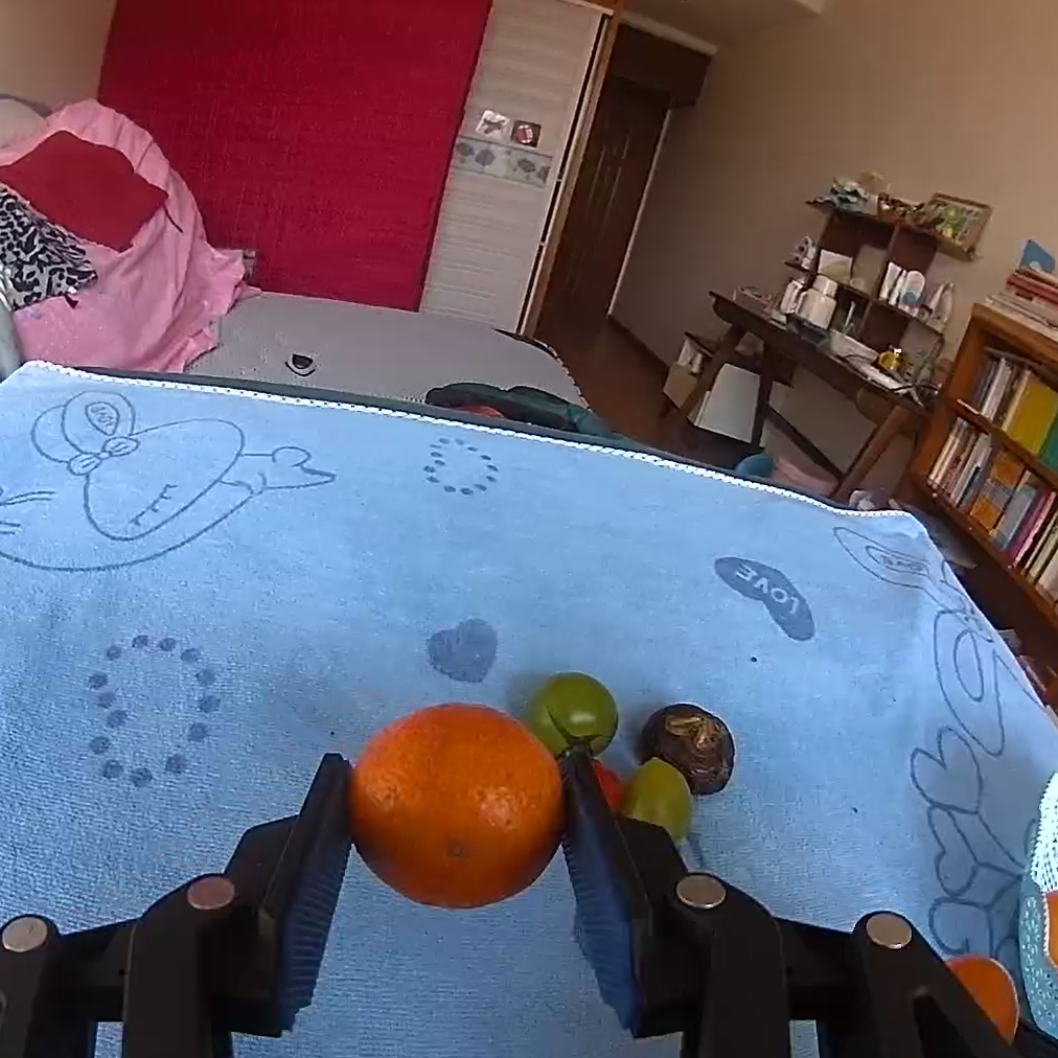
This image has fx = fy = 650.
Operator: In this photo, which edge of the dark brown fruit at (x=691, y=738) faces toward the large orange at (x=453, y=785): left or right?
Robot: left
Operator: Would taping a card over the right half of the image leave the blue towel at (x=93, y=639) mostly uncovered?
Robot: yes
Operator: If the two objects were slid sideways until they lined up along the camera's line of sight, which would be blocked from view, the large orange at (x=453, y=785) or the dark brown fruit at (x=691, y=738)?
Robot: the dark brown fruit
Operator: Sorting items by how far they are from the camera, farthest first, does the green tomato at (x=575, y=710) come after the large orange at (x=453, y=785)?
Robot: no
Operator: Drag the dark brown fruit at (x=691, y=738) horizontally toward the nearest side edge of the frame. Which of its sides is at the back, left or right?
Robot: left
